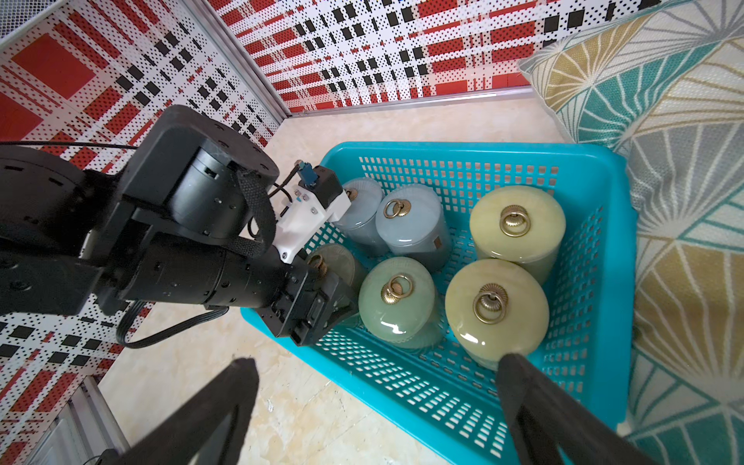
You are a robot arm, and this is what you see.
1. How far is the yellow canister at (497,305) in front of your fingers, counting only the gripper's forward direction?
1. 0.05 meters
2. 0.10 meters
2
2. How far up or down in the gripper frame must the TCP shift to be aligned with the turquoise basket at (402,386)?
1. 0.14 meters down
2. 0.14 meters up
1
3. depth of the olive-green tea canister at (338,258)
1. 0.55 meters
2. 0.32 meters
2
4. Distance the end effector must still advance to come level with the turquoise basket?
1. 0.02 meters
2. 0.18 meters
3. 0.09 meters
4. 0.04 meters
3
5. In which lateral direction, left or right, does the olive-green tea canister at (338,258) sit relative to the gripper?
1. left
2. right
1
